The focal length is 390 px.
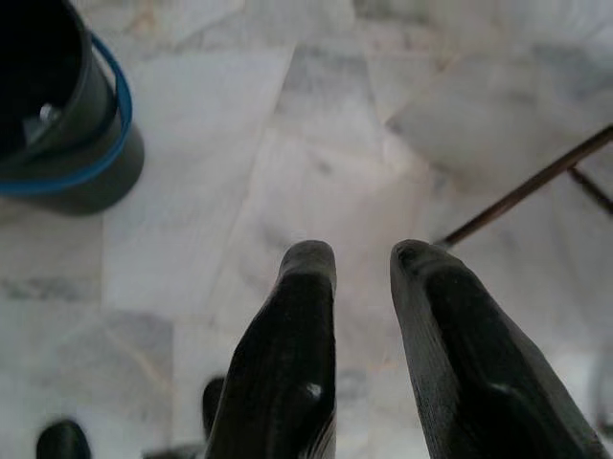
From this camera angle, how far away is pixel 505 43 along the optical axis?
2.796ft

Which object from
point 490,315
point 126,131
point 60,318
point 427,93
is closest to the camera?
point 490,315

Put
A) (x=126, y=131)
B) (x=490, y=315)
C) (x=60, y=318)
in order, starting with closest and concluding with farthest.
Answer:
(x=490, y=315) → (x=126, y=131) → (x=60, y=318)

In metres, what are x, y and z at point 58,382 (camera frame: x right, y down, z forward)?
(-0.411, 0.260, 0.644)

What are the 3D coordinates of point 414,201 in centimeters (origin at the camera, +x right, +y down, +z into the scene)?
(21.3, -4.9, 76.0)

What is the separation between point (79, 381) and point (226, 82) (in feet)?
1.97

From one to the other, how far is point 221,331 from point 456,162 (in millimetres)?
573

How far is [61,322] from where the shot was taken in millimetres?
665

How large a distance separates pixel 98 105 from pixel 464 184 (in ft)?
2.20

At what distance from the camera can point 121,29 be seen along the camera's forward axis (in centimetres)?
79.2

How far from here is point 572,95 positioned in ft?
2.78

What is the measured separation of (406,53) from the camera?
82.4cm

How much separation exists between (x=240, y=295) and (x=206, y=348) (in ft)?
0.35

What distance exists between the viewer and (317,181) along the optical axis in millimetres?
739

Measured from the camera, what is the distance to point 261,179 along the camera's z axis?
0.73 meters

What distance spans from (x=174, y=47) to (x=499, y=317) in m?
0.87

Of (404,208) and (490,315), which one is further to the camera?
(404,208)

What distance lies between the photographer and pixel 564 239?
82.4cm

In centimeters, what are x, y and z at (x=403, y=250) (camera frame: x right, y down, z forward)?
(2.3, 0.6, 9.3)

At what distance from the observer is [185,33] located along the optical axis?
2.598 feet

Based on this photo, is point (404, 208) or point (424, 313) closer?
point (424, 313)

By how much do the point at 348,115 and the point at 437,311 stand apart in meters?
0.75
